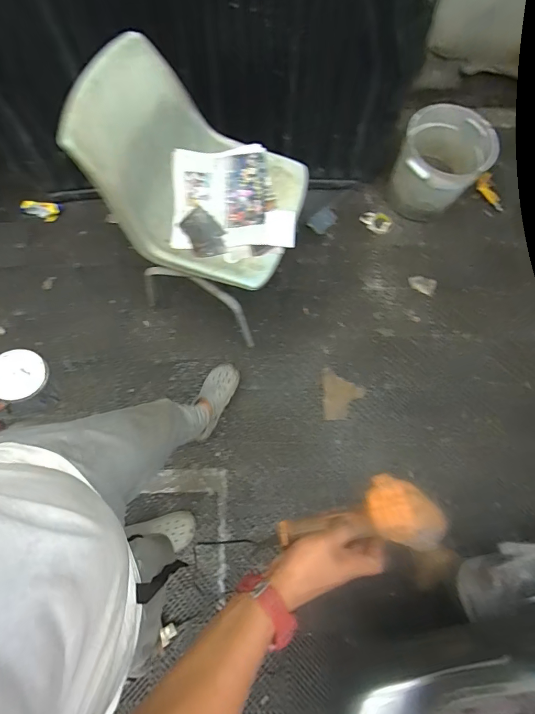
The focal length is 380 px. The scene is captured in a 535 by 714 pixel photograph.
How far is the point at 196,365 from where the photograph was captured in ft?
4.666

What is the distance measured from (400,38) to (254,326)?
3.265ft

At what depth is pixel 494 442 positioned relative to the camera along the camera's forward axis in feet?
4.364

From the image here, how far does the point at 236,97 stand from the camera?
1389mm

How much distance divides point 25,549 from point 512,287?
5.561 feet

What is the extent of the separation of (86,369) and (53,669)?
1.266 metres

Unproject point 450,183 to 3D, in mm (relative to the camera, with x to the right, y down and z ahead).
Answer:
(650, -614, 1340)

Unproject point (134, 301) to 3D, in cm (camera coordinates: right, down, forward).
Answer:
(-51.8, -21.8, 147.2)

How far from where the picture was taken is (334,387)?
4.598 feet

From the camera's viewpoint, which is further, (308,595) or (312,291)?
(312,291)

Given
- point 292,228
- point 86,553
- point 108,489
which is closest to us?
point 86,553

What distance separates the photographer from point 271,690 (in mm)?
1164

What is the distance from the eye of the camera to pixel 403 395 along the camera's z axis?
1.396 metres

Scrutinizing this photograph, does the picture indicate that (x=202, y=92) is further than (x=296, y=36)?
Yes

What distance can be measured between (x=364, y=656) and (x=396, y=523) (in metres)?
1.045

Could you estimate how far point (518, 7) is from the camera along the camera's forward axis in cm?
160.7

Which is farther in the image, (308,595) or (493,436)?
(493,436)

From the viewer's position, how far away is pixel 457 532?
1.269 metres

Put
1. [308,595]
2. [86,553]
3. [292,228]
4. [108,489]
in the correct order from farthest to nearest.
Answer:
[292,228] > [108,489] > [308,595] > [86,553]

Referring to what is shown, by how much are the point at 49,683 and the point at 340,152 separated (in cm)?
163.9

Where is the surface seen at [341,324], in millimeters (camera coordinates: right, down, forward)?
(288, -126, 1476)

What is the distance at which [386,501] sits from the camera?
17.55 inches

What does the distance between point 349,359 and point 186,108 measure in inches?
38.12
